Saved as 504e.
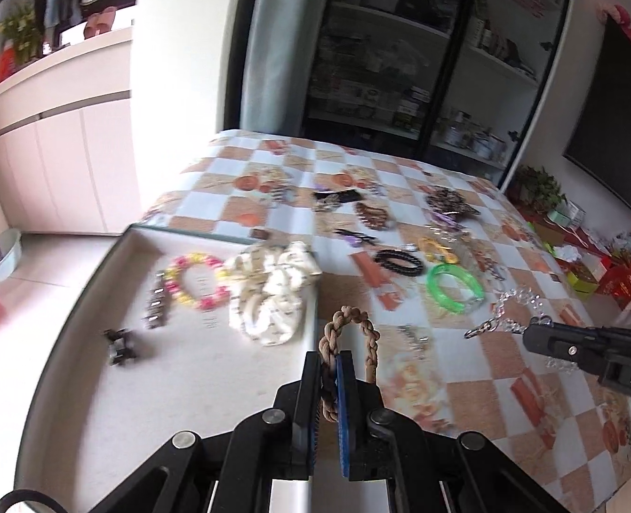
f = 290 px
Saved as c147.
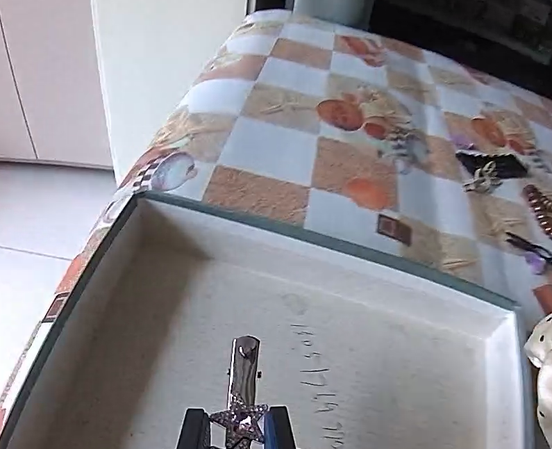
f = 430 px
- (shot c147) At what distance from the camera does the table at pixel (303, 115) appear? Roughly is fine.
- approximately 356 millimeters
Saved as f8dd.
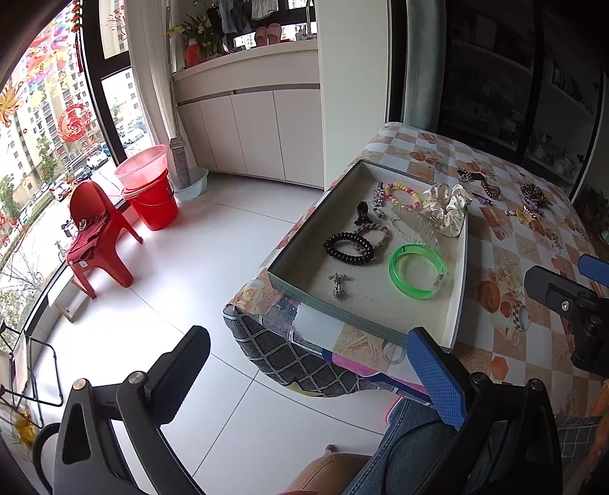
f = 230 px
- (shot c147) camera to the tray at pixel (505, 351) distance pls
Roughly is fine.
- approximately 196 millimeters
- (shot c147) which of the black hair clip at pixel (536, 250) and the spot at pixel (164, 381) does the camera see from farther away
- the black hair clip at pixel (536, 250)
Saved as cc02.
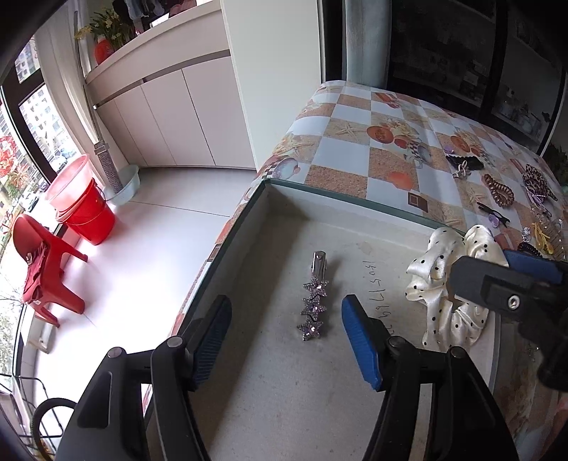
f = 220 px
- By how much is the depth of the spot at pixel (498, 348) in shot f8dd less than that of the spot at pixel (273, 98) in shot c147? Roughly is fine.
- 165 millimeters
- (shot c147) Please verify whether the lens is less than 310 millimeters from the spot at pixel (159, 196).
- yes
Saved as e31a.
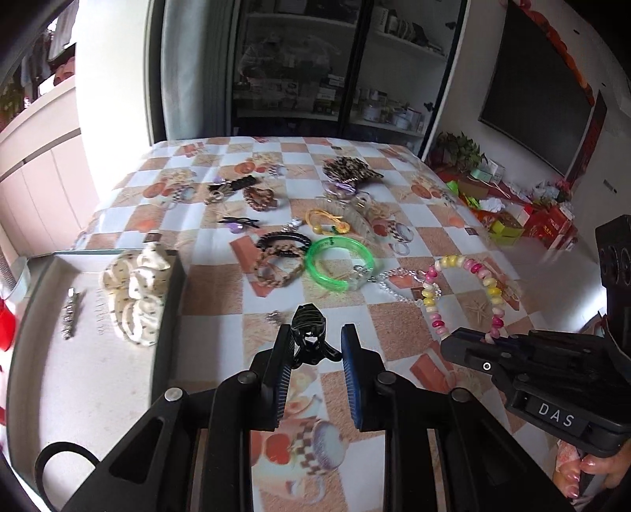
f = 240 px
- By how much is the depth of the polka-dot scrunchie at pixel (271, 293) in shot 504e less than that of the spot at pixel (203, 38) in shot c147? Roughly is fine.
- 396 millimeters
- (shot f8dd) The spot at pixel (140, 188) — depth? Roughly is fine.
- approximately 1062 millimeters
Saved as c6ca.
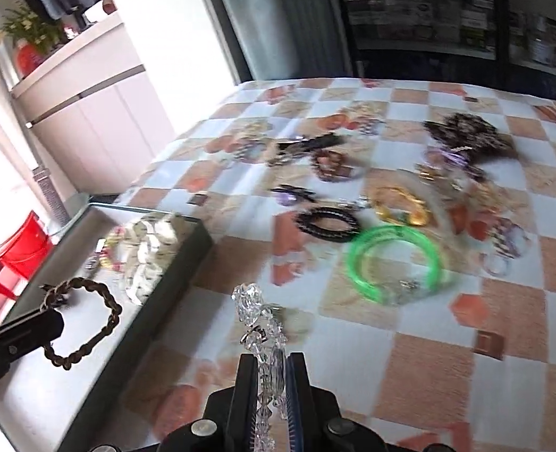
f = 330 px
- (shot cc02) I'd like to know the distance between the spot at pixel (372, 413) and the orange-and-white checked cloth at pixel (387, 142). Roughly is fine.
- approximately 310 millimeters
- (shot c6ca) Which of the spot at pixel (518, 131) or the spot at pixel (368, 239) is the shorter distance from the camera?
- the spot at pixel (368, 239)
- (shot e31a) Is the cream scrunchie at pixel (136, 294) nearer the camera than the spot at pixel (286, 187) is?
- yes
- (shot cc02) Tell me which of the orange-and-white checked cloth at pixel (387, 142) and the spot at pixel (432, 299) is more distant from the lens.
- the orange-and-white checked cloth at pixel (387, 142)
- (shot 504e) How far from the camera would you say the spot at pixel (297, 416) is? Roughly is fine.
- approximately 74 millimeters
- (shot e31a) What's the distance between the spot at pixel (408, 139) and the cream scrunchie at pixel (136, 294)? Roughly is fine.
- approximately 1264 millimeters
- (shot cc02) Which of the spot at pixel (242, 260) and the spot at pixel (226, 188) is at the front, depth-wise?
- the spot at pixel (242, 260)
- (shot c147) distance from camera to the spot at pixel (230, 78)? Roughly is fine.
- approximately 387 millimeters
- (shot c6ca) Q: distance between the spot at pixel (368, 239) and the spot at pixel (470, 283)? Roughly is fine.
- approximately 99 millimeters
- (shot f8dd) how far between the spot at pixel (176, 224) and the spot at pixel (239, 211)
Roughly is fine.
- approximately 434 millimeters
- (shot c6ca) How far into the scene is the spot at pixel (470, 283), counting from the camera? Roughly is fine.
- approximately 234 millimeters
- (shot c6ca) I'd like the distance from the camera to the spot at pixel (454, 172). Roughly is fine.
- approximately 333 millimeters
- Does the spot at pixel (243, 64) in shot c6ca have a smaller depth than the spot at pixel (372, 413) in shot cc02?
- no
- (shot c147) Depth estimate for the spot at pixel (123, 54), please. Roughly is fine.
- approximately 673 millimeters
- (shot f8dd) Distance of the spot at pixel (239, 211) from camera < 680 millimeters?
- no
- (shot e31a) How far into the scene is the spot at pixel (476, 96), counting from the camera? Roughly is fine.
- approximately 1011 millimeters
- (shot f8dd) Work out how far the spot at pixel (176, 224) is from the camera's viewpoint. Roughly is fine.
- approximately 1314 millimeters
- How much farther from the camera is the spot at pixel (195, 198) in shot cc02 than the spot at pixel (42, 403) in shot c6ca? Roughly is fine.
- 817 millimeters
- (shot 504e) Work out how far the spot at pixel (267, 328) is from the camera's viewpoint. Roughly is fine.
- approximately 237 millimeters
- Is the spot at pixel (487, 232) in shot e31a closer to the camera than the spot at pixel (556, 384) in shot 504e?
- no
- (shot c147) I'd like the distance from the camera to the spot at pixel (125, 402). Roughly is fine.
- approximately 165 millimeters
